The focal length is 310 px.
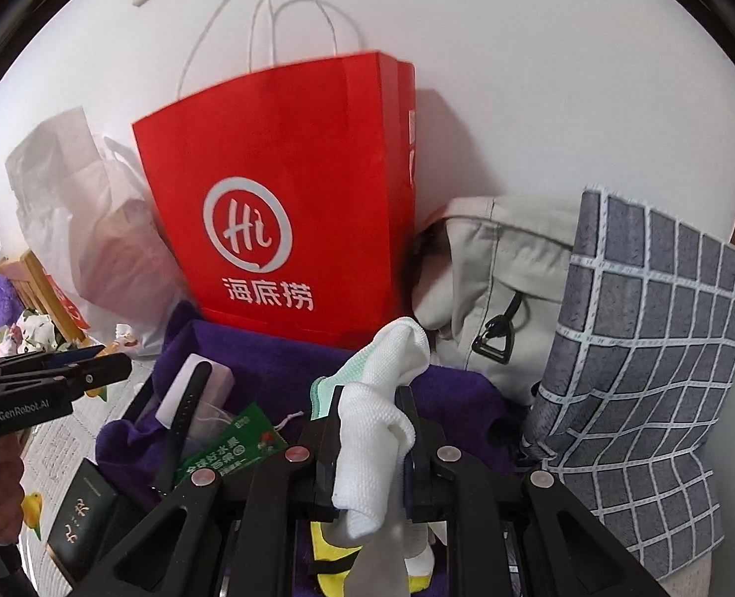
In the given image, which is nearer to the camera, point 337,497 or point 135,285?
point 337,497

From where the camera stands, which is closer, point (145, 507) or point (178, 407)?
point (145, 507)

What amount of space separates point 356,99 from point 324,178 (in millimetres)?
57

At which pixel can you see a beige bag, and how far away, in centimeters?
(499, 288), 21.8 centimeters

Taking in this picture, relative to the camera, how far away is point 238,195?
0.677 ft

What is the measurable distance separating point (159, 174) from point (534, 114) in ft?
1.129

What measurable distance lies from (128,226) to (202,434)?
0.821ft

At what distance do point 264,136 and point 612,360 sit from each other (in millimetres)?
263

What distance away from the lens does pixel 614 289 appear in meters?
0.132

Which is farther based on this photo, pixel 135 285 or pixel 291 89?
pixel 135 285

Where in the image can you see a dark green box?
[81,520]

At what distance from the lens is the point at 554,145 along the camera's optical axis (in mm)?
230

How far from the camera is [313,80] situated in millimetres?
148

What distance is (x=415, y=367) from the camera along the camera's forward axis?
0.132 m

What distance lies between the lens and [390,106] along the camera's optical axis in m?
0.166

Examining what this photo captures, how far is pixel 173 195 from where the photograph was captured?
220 millimetres

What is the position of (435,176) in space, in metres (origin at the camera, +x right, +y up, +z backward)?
(0.067, 0.122, -0.283)

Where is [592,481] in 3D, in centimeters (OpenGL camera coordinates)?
(19.0, -15.0, -17.0)

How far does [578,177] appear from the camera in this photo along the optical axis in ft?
0.789
